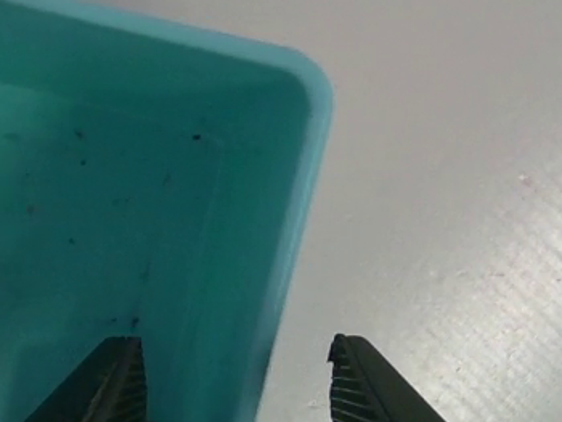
[request] What is the forward (approach-axis) distance from the jaw tips to the teal bin at (39, 28)?
1: 0.029 meters
2: 0.049 meters
3: 0.134 meters
4: 0.081 meters
[reply] 1
[request] I need to line up with the teal bin at (39, 28). How far sideways?
1: right by 0.031 meters
2: left by 0.031 meters
[reply] 2
[request] by how far is the teal bin at (39, 28) above or below the gripper axis in the wrist cam image
1: up by 0.047 meters
2: down by 0.047 meters
[reply] 1
